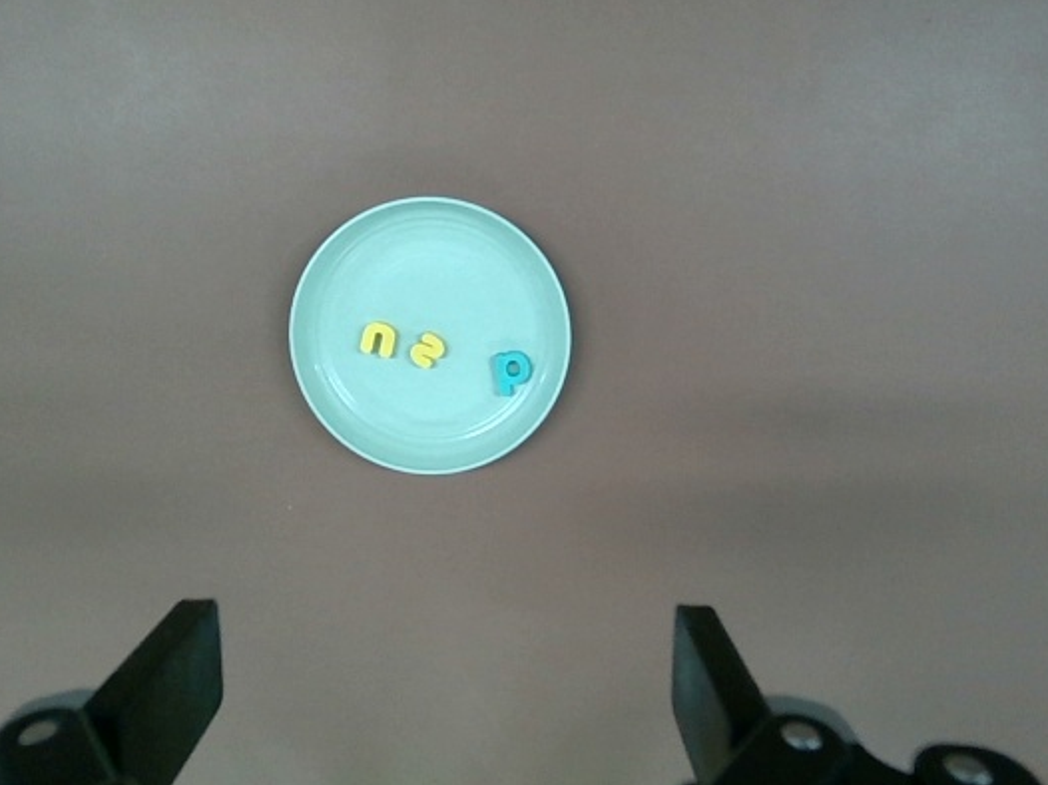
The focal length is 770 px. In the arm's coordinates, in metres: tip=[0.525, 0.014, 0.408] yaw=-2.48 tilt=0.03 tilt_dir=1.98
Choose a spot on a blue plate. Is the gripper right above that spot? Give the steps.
Blue plate: at (431, 319)
Going straight down, the gripper lands at: (488, 344)
Gap right in the picture ≈ -0.042 m
Gap up in the picture ≈ 0.019 m
Picture right, in the arm's axes = (cos(yaw), sin(yaw)) = (cos(-2.48), sin(-2.48)) = (-0.789, -0.614)
Picture up, in the arm's axes = (-sin(yaw), cos(yaw)) = (0.614, -0.789)
Move = gap right × picture right + gap up × picture up = -0.042 × (-0.789, -0.614) + 0.019 × (0.614, -0.789) = (0.045, 0.011) m
Goal = tip + move = (0.525, 0.014) + (0.045, 0.011) = (0.570, 0.025) m
Length of the move = √(0.045² + 0.011²) = 0.046 m
Lined up (within 0.02 m)? 0.046 ≥ 0.02, so no
